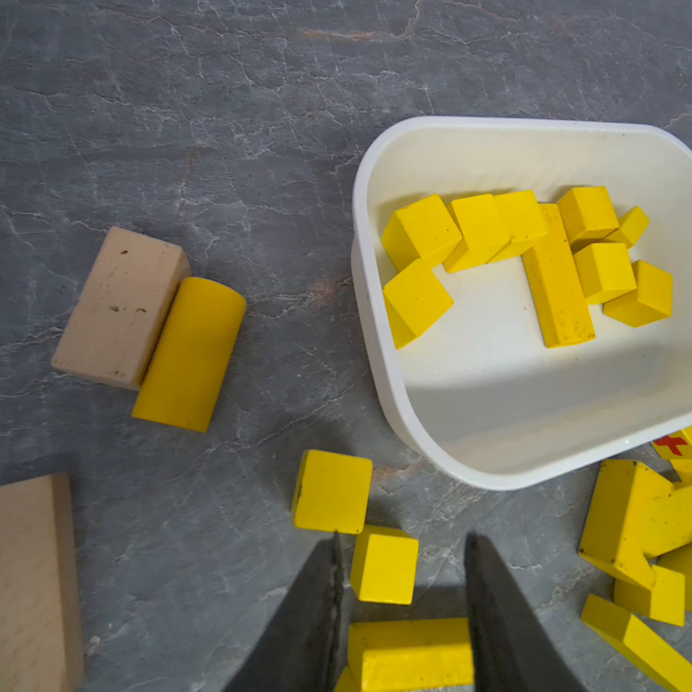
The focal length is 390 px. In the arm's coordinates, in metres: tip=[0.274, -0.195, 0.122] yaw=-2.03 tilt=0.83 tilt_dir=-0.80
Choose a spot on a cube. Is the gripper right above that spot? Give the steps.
Cube: at (385, 577)
Spot straight below the gripper: (333, 522)
Gap right in the picture ≈ 0.024 m
Gap up in the picture ≈ -0.022 m
Picture right, in the arm's axes = (cos(yaw), sin(yaw)) = (cos(-2.03), sin(-2.03)) = (-0.443, -0.896)
Picture up, in the arm's axes = (-sin(yaw), cos(yaw)) = (0.896, -0.443)
Move = gap right × picture right + gap up × picture up = 0.024 × (-0.443, -0.896) + (-0.022) × (0.896, -0.443) = (-0.030, -0.012) m
Target = tip + move = (0.274, -0.195) + (-0.030, -0.012) = (0.244, -0.207) m
Distance to move = √((-0.030)² + (-0.012)²) = 0.032 m
Lined up (within 0.02 m)? 0.032 ≥ 0.02, so no
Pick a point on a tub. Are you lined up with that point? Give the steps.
Tub: at (557, 407)
Spot straight below the gripper: (333, 522)
Gap right in the picture ≈ 0.147 m
Gap up in the picture ≈ 0.055 m
Picture right, in the arm's axes = (cos(yaw), sin(yaw)) = (cos(-2.03), sin(-2.03)) = (-0.443, -0.896)
Picture up, in the arm's axes = (-sin(yaw), cos(yaw)) = (0.896, -0.443)
Move = gap right × picture right + gap up × picture up = 0.147 × (-0.443, -0.896) + 0.055 × (0.896, -0.443) = (-0.016, -0.156) m
Target = tip + move = (0.274, -0.195) + (-0.016, -0.156) = (0.258, -0.351) m
Distance to move = √((-0.016)² + (-0.156)²) = 0.157 m
Lined up (within 0.02 m)? 0.157 ≥ 0.02, so no
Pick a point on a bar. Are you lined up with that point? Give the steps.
Bar: at (409, 652)
Spot straight below the gripper: (333, 522)
Gap right in the picture ≈ 0.034 m
Gap up in the picture ≈ -0.049 m
Picture right, in the arm's axes = (cos(yaw), sin(yaw)) = (cos(-2.03), sin(-2.03)) = (-0.443, -0.896)
Picture up, in the arm's axes = (-sin(yaw), cos(yaw)) = (0.896, -0.443)
Move = gap right × picture right + gap up × picture up = 0.034 × (-0.443, -0.896) + (-0.049) × (0.896, -0.443) = (-0.059, -0.009) m
Target = tip + move = (0.274, -0.195) + (-0.059, -0.009) = (0.215, -0.204) m
Distance to move = √((-0.059)² + (-0.009)²) = 0.060 m
Lined up (within 0.02 m)? 0.060 ≥ 0.02, so no
